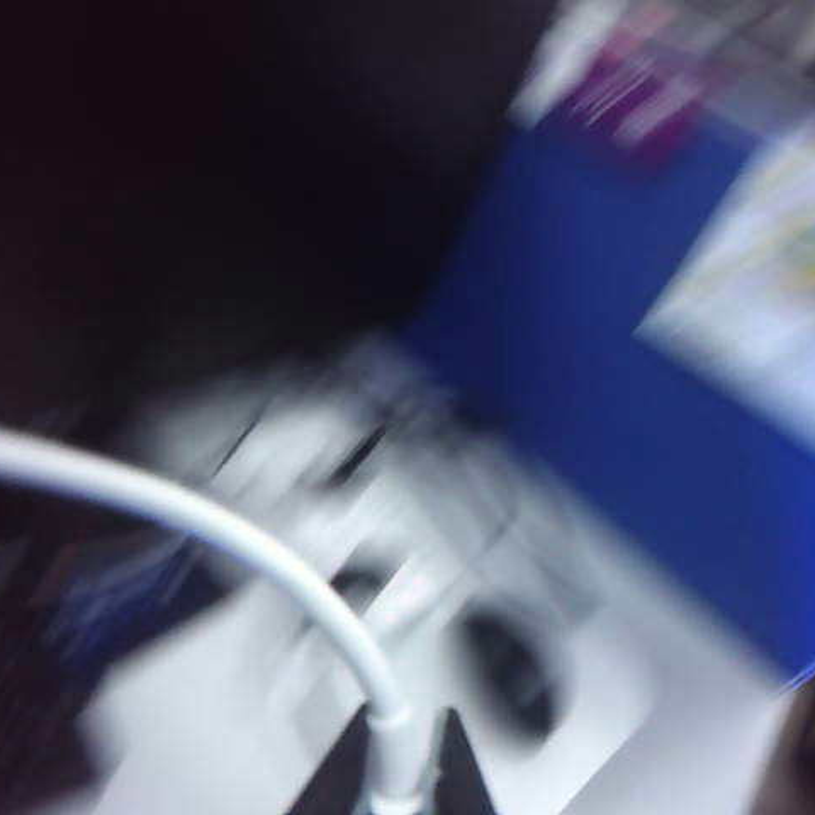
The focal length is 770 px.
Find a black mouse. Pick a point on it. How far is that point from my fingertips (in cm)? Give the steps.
Where the fingertips would meet: at (406, 718), depth ≈ 9.5 cm
Black mouse: at (518, 674), depth ≈ 52.6 cm
Forward = object depth - fingertip depth = 52.6 - 9.5 = 43.1 cm
Right of the fingertips ≈ 3.5 cm
Down from the fingertips ≈ 14.3 cm
Total distance = sqrt(forward^2 + right^2 + down^2) = sqrt(43.1^2 + 3.5^2 + 14.3^2) = 45.5 cm
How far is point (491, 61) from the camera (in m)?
0.436
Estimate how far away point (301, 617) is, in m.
0.523
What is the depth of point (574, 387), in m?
0.778
